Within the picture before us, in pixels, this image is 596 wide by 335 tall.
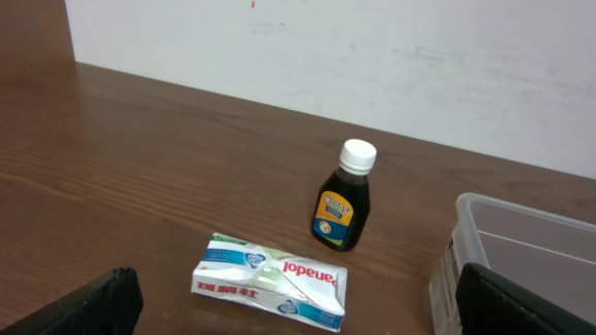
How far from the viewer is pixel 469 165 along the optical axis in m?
0.555

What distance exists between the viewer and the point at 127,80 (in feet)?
2.046

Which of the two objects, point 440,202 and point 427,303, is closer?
point 427,303

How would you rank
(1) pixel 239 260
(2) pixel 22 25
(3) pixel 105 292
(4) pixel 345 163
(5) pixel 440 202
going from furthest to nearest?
(2) pixel 22 25 > (5) pixel 440 202 > (4) pixel 345 163 > (1) pixel 239 260 > (3) pixel 105 292

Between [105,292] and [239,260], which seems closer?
[105,292]

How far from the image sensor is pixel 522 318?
0.206 feet

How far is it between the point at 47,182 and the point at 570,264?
1.697 feet

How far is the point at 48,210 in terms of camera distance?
0.324m

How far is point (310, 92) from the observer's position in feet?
1.980

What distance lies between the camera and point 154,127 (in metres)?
0.492

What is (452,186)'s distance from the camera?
49.1 centimetres

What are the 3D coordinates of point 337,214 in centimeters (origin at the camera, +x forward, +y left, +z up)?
(32.0, -3.7, -4.5)

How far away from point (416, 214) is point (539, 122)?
0.317m

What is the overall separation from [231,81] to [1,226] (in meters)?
0.415

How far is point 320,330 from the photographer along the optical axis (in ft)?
0.874

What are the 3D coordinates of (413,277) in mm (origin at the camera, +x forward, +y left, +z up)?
(331, -114, -109)

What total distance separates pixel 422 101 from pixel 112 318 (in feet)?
1.889

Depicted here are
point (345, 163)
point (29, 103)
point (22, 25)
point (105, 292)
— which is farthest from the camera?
point (22, 25)

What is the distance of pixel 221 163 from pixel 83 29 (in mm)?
441

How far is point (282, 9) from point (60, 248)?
453 mm

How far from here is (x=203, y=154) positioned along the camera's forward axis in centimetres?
45.4

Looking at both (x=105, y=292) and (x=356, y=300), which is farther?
(x=356, y=300)

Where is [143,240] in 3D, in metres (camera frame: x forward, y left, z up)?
(0.312, 0.146, -0.069)
